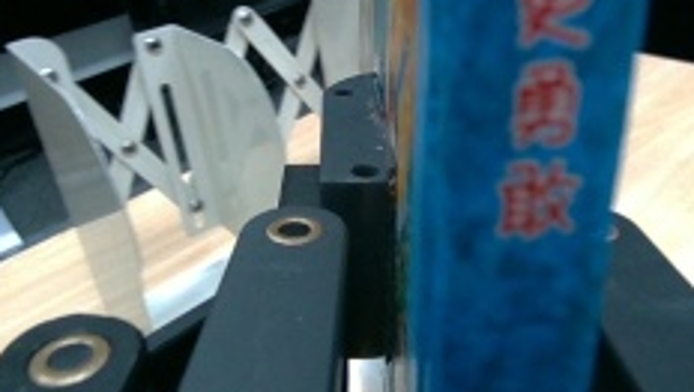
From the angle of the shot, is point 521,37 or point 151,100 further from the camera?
point 151,100

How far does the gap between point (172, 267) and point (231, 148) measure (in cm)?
11.0

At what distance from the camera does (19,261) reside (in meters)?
0.47

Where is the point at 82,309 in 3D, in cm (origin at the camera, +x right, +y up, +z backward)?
(-16.4, -7.0, -41.3)

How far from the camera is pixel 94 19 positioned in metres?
2.08

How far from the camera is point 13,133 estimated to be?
2205mm

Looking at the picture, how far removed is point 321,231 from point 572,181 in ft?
0.12

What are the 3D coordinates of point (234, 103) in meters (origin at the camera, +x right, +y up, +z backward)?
(-0.058, 0.048, -0.335)

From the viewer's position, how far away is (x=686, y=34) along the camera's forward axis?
933 mm

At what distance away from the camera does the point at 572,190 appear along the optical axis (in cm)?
4.8

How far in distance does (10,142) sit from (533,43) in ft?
8.03

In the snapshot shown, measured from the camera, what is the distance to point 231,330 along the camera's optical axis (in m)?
0.06

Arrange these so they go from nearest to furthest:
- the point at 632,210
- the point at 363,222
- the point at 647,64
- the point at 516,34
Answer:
1. the point at 516,34
2. the point at 363,222
3. the point at 632,210
4. the point at 647,64

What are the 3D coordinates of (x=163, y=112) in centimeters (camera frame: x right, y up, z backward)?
(-10.6, 4.9, -37.4)

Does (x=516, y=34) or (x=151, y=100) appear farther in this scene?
(x=151, y=100)

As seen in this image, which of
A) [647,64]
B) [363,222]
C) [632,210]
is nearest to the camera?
[363,222]

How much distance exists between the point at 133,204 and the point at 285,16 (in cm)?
144.3

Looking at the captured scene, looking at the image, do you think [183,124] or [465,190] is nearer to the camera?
[465,190]

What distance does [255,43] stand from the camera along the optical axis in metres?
0.39

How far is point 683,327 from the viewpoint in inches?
2.49

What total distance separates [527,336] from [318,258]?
27 mm

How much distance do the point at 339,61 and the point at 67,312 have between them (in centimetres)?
23.7

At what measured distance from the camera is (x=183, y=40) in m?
0.35
